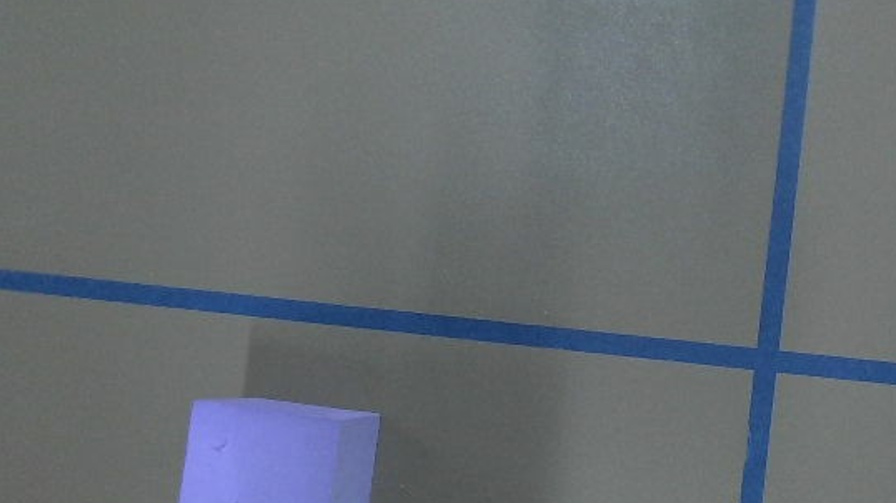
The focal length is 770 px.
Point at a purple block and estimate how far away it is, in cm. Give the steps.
Pixel: (277, 472)
Edge pixels: (184, 471), (369, 494)
Size in the image = sqrt((369 - 184)**2 + (494 - 471)**2) = 186 px
True size ~ 7.9 cm
Distance = focal length * true size / size in the image = 770 * 7.9 / 186 = 32.7 cm
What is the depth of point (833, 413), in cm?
35.1
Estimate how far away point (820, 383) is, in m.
0.35
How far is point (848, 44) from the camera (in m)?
0.35
